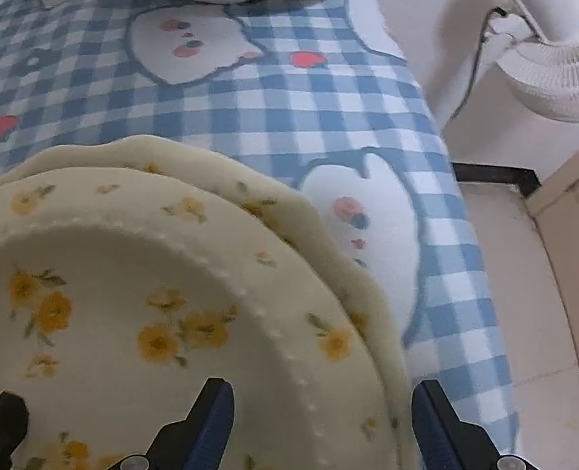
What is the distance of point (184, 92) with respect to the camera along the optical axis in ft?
0.680

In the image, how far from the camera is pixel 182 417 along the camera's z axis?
11.7cm

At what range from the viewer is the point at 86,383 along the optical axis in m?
0.118

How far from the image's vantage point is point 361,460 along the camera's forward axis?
0.096 m

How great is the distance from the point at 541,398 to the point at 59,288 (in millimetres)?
1157

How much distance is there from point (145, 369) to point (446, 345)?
125 mm

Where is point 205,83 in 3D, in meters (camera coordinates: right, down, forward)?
(-0.048, -0.087, 0.212)

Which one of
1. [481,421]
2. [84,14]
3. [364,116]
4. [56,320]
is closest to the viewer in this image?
[56,320]

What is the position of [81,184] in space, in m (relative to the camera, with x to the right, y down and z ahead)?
(-0.073, -0.019, 0.126)

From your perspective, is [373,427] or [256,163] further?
[256,163]

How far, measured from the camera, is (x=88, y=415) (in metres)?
0.114

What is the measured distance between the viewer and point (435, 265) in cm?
17.8

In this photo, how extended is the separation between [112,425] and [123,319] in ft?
0.121

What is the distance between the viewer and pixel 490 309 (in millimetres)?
173

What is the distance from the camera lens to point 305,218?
13.6cm

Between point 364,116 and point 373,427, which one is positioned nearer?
point 373,427

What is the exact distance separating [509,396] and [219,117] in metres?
0.200

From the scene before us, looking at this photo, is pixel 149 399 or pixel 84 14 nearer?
pixel 149 399

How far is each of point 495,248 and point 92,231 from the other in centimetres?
115.4

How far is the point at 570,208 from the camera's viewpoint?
96.7cm

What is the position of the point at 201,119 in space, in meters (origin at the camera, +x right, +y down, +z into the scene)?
(-0.046, -0.061, 0.198)

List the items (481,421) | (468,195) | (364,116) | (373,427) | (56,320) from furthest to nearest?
(468,195)
(364,116)
(481,421)
(56,320)
(373,427)

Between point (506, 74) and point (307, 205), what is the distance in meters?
0.510
